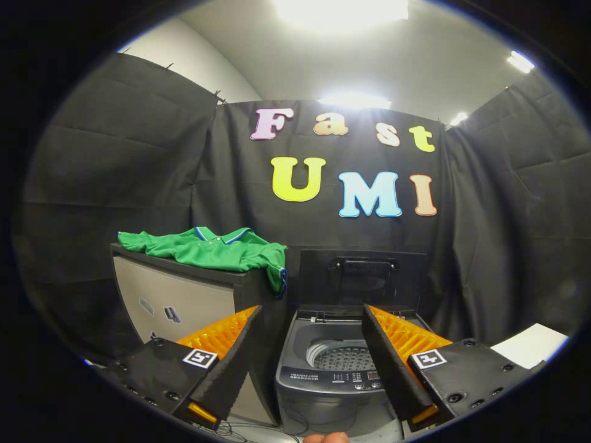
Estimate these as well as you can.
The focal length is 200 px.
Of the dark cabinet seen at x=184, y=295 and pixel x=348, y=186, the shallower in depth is the dark cabinet seen at x=184, y=295.
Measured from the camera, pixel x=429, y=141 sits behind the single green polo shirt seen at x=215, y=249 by 686 millimeters.
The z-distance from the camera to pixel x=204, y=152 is 1125 millimeters.
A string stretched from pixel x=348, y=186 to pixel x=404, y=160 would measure 437 millimeters.
